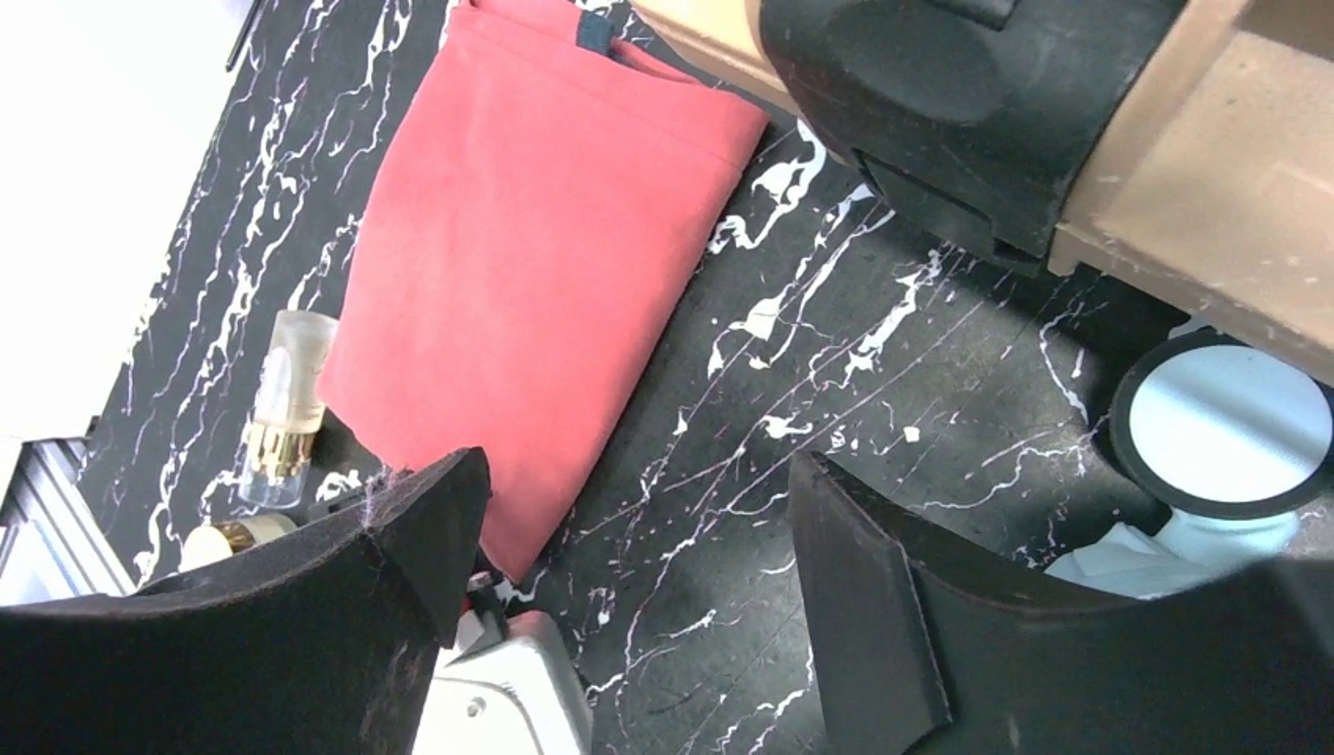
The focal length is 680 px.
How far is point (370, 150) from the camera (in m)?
0.413
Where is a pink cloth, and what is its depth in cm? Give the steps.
Location: (567, 158)
Edges: (409, 468), (621, 43)
Size in pixels = √((621 - 409)² + (468 - 43)²) = 475 px
Physical size ≈ 24.4 cm
Distance from the camera = focal length · physical size / size in pixels = 680 · 24.4 / 475 = 34.9 cm
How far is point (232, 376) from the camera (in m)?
0.472
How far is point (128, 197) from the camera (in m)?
0.531
